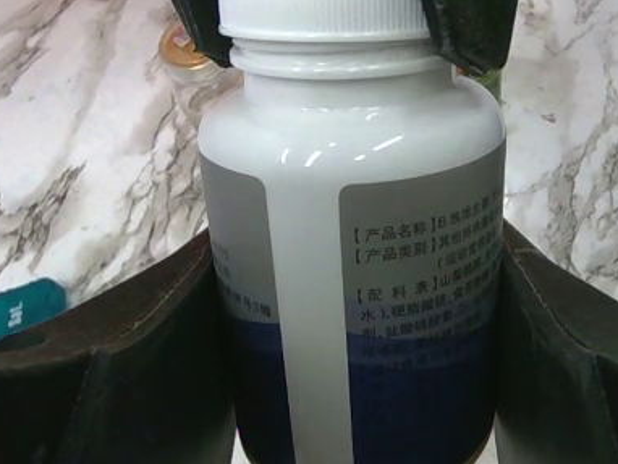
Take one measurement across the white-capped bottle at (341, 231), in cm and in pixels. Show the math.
Physical size ≈ 4.5 cm
Opposite edges: (211, 231), (500, 231)
Size in the image = 500 - 211 = 289 px
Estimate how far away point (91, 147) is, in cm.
41.9
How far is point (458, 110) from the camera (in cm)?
9.1
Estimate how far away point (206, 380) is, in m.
0.11
